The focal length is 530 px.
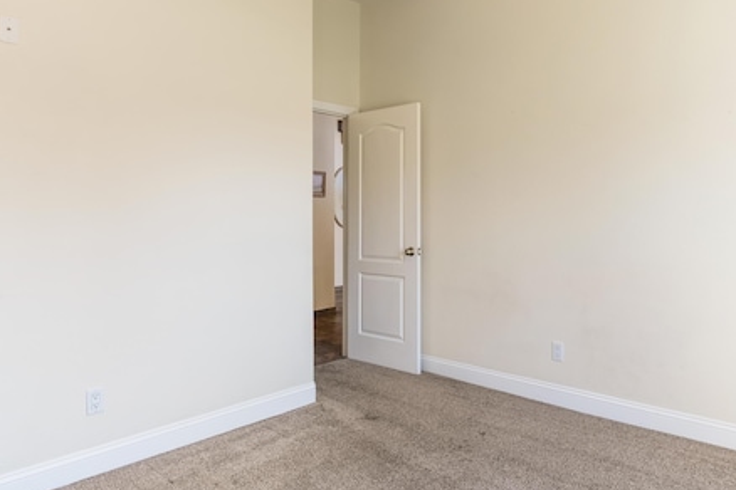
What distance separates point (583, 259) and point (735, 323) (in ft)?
2.84

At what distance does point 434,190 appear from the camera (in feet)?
13.0

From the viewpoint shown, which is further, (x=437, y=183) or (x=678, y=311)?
(x=437, y=183)

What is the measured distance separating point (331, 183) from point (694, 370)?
5.14m

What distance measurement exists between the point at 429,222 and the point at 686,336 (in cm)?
192

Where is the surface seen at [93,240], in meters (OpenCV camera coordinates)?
(-1.24, -0.03, 2.61)

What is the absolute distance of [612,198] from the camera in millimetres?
2966

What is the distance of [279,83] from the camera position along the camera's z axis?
10.8ft

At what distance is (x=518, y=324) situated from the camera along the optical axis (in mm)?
3507

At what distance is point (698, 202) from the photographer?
2.63 metres

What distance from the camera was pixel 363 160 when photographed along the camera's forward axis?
4344mm

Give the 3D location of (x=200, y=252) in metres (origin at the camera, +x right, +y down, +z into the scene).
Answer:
(-0.88, 0.03, 2.98)

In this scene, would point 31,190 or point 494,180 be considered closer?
point 31,190

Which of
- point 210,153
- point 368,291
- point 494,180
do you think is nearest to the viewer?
point 210,153

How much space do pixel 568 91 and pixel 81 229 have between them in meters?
2.74

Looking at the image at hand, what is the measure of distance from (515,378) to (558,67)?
2.06 meters

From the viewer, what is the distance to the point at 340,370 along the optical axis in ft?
13.9

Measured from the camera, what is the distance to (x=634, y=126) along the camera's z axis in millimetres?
2848

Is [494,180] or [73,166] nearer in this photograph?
[73,166]

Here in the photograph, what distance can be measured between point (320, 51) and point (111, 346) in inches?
104

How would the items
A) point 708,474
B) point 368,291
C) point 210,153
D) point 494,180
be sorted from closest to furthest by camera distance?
point 708,474 < point 210,153 < point 494,180 < point 368,291

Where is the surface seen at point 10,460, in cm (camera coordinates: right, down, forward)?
(-146, 89, 246)

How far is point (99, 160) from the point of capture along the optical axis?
2.61 meters
